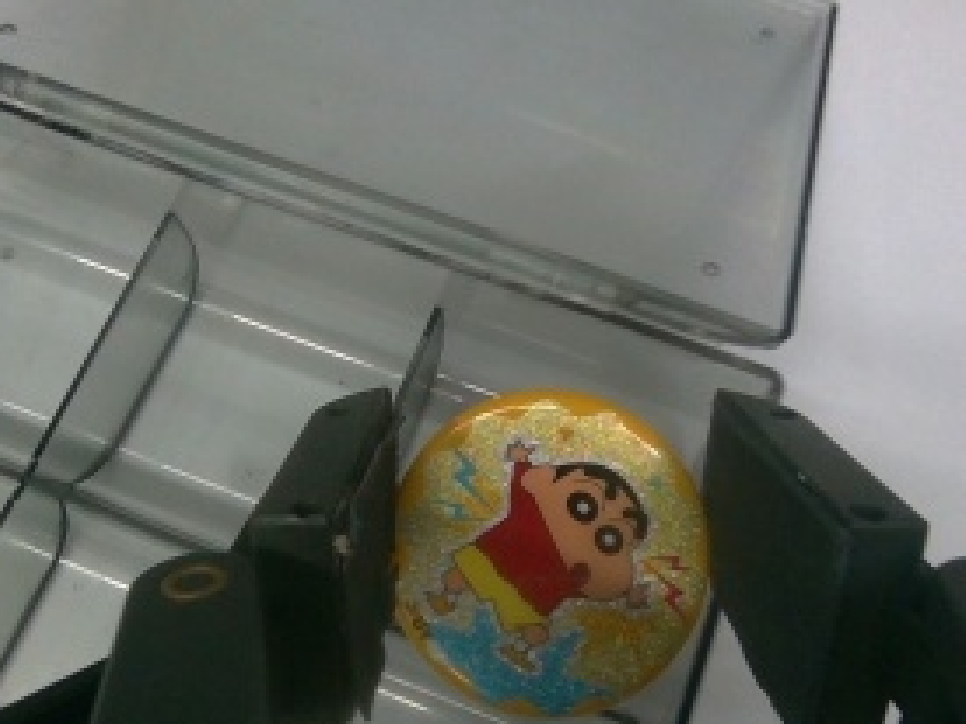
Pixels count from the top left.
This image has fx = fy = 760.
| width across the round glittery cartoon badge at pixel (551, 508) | 35 millimetres. |
